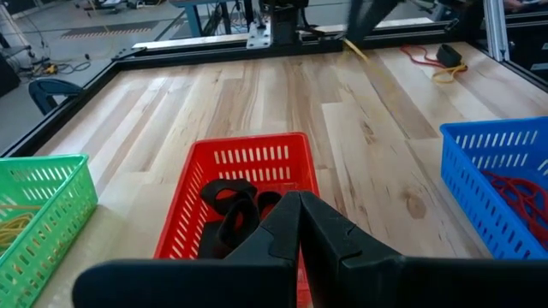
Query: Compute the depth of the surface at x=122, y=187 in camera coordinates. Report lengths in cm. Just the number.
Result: 31.6
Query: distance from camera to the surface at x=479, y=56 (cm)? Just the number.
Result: 50.0
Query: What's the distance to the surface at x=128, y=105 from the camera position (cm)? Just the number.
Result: 47.1
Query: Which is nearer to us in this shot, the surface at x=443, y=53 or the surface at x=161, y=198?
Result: surface at x=161, y=198
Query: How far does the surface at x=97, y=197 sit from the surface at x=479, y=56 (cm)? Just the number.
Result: 64.2
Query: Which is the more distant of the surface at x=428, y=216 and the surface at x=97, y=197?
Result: surface at x=97, y=197
